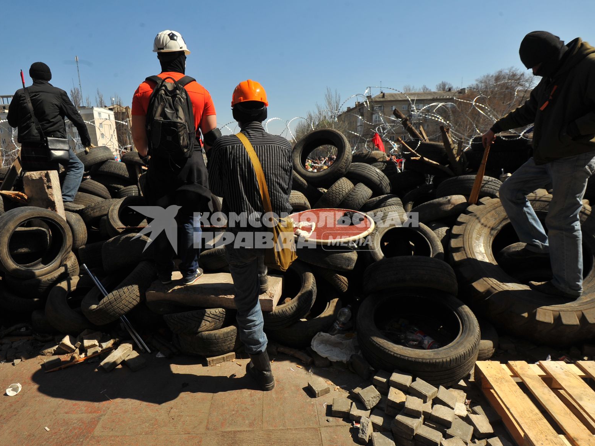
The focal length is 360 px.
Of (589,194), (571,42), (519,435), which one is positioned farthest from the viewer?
(589,194)

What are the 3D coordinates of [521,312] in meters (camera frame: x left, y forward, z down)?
(-2.16, 3.66, 0.87)

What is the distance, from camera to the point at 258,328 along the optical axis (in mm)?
3133

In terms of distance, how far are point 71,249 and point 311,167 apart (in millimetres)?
12583

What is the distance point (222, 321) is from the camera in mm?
3706

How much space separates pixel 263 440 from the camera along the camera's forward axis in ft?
8.69

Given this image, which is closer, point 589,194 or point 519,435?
point 519,435

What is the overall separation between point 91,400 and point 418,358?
114 inches

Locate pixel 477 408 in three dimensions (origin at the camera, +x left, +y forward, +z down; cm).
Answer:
(-143, 297, 148)

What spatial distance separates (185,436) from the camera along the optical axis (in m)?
2.66

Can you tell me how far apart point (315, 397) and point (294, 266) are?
1.54 m

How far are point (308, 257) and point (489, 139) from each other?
103 inches

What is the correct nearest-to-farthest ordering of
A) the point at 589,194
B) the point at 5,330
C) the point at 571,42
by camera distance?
the point at 571,42 → the point at 5,330 → the point at 589,194

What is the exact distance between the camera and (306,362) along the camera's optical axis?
365 cm

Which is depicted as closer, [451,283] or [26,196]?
[451,283]

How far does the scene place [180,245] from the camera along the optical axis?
375cm

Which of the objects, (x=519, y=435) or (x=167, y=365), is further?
(x=167, y=365)

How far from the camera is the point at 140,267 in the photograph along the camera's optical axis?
4.15 metres

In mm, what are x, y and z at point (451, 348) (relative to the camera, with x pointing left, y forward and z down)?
(-1343, 3257, 1104)

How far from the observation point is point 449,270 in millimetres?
3728

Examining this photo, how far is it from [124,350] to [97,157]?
490cm

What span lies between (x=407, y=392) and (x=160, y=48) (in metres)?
3.79

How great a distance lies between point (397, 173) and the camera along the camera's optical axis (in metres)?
7.44
